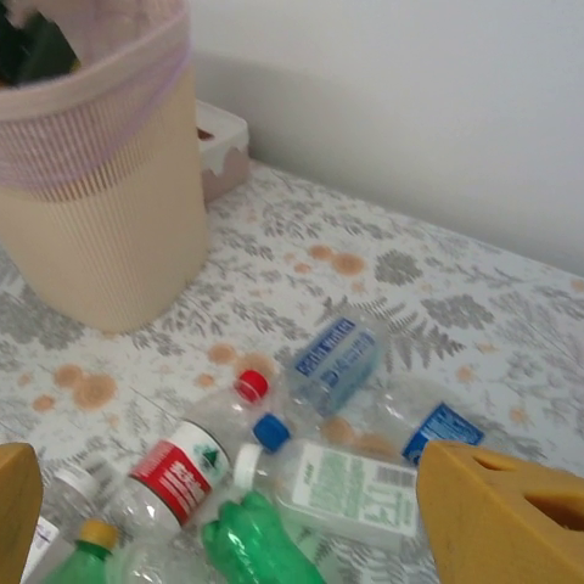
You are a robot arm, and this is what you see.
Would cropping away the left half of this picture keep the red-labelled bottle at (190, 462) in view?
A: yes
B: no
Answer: B
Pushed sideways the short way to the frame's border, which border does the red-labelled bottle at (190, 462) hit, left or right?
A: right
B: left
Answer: B
